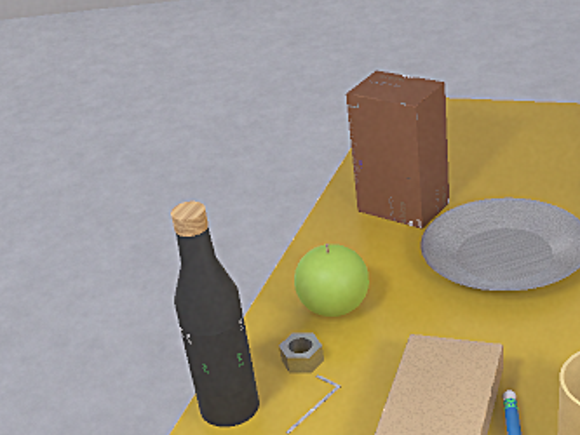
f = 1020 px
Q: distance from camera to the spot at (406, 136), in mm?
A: about 1161 mm
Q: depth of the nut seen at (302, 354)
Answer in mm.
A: about 1022 mm
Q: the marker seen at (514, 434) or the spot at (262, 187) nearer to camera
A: the marker seen at (514, 434)
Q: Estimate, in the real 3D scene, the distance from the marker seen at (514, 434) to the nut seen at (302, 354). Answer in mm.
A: about 224 mm
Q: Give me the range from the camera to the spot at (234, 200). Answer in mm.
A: about 2891 mm
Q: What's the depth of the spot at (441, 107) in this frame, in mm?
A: about 1181 mm
